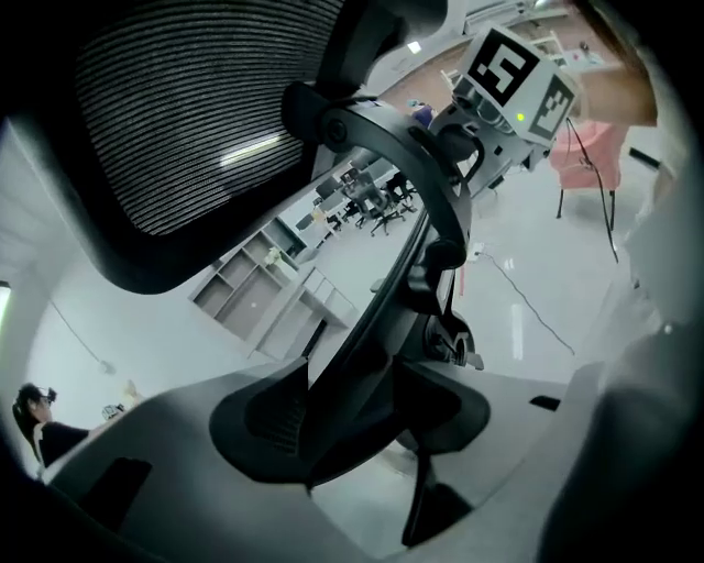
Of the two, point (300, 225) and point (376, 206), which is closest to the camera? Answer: Point (376, 206)
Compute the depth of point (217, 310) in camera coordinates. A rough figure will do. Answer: 4 feet
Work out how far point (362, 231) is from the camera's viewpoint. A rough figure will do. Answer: 11 feet
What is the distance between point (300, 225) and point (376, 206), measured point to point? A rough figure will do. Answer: 9 feet
